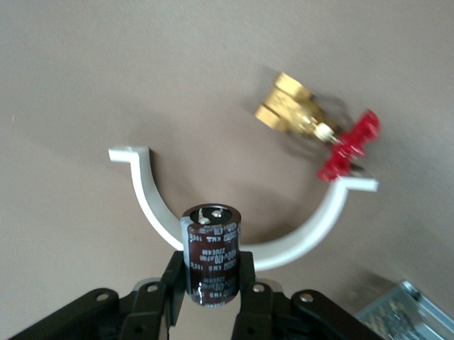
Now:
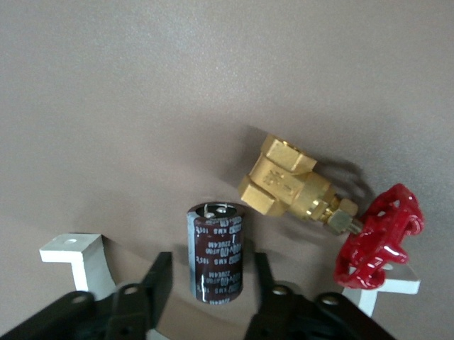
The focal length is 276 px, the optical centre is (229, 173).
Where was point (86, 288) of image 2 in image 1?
[140, 181]
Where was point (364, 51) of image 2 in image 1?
[354, 11]
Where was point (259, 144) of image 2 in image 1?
[272, 80]
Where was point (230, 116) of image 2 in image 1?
[252, 58]
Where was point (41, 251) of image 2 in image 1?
[109, 150]
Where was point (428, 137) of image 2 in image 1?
[397, 80]
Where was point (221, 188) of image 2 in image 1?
[241, 114]
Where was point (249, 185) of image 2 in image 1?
[263, 108]
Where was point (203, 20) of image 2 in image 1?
out of view
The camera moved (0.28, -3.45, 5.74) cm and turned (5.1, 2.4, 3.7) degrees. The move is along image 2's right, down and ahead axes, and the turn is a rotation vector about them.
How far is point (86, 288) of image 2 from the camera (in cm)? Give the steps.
Match in image 1: (140, 181)
Lens distortion: small
With the camera's turn undone = (140, 181) rotated by (-5.1, -2.4, -3.7) degrees = (128, 212)
Disparity in y = 212 − 288 = -76 px
Pixels from centre = 212 − 173 = 39 px
Depth = (focal length × move down − pixels from centre × move ahead) / disparity = (276 × (-3.45) − 39 × 5.74) / (-76) = (-952.2 − 223.86) / (-76) = -1176.06 / (-76) = 15.5 cm
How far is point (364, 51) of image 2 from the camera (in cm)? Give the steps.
Match in image 1: (354, 11)
Lens distortion: small
With the camera's turn undone = (354, 11) rotated by (-5.1, -2.4, -3.7) degrees = (326, 38)
Disparity in x = 326 − 364 = -38 px
Pixels from centre = 326 − 229 = 97 px
Depth = (focal length × move right − pixels from centre × move ahead) / disparity = (276 × 0.28 − 97 × 5.74) / (-38) = (77.28 − 556.78) / (-38) = -479.5 / (-38) = 12.6 cm
